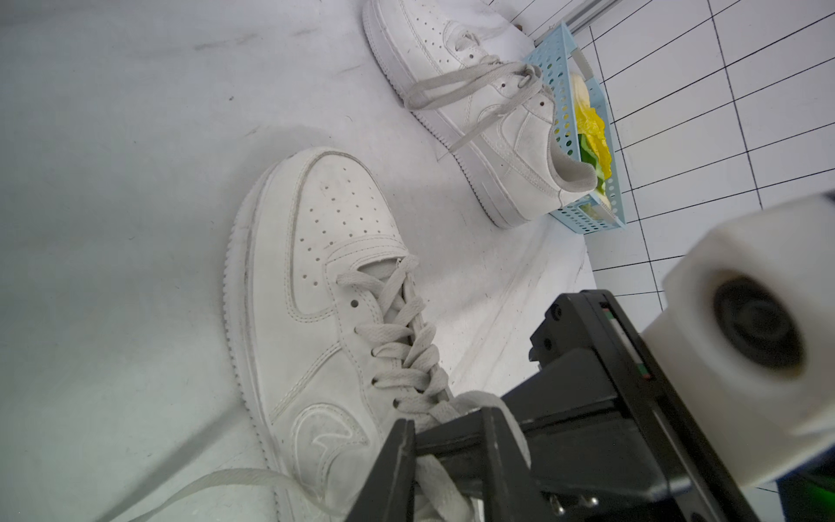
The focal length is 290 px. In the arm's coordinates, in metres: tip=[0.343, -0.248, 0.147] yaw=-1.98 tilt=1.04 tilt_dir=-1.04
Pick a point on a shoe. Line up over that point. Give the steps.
Shoe: pixel (482, 102)
Spot straight below the gripper: (432, 427)
Offset right in the picture ≈ 0.115 m
Offset up in the picture ≈ 0.236 m
Picture right, in the arm's axes = (cos(yaw), sin(yaw)) = (cos(-1.98), sin(-1.98)) = (-0.398, -0.917)
Picture up, in the arm's axes = (-sin(yaw), cos(yaw)) = (0.917, -0.398)
Move = offset right × picture right + offset up × picture up = 0.115 × (-0.398, -0.917) + 0.236 × (0.917, -0.398) = (0.171, -0.199) m
New position = tip + move = (0.343, -0.248) + (0.171, -0.199) = (0.514, -0.447) m
Length of the move = √(0.171² + (-0.199)²) = 0.262 m
Lined up before moving (within 0.02 m)? 0.262 ≥ 0.02, so no
